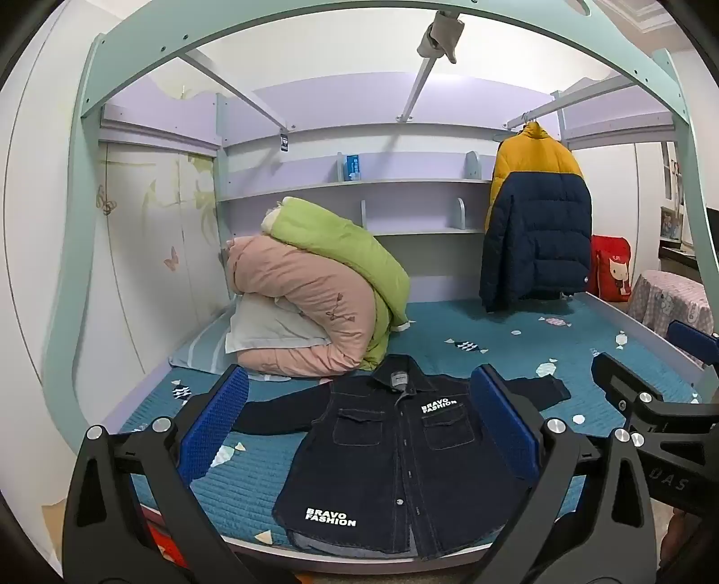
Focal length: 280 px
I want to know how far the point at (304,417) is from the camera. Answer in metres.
roughly 0.666 m
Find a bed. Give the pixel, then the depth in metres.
(516,354), 0.871 m
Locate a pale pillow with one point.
(260,327)
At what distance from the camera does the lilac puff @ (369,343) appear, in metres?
The camera can't see the lilac puff from here.
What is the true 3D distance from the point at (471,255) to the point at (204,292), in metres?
roughly 1.342 m
